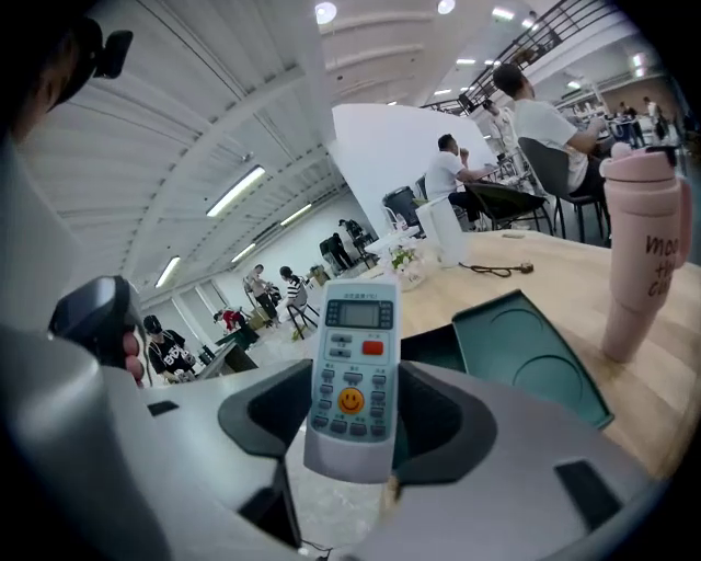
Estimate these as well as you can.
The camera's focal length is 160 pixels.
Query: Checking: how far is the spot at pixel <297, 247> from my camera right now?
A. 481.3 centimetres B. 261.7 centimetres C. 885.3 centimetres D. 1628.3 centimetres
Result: A
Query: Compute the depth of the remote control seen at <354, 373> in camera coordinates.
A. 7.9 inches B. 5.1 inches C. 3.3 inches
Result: C
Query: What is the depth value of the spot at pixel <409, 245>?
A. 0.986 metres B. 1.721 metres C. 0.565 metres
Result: C
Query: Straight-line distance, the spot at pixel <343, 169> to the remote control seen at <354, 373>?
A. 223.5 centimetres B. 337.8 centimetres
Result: B
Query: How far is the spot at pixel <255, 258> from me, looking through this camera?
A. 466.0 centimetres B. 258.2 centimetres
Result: A
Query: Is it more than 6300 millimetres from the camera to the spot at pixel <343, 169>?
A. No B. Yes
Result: A
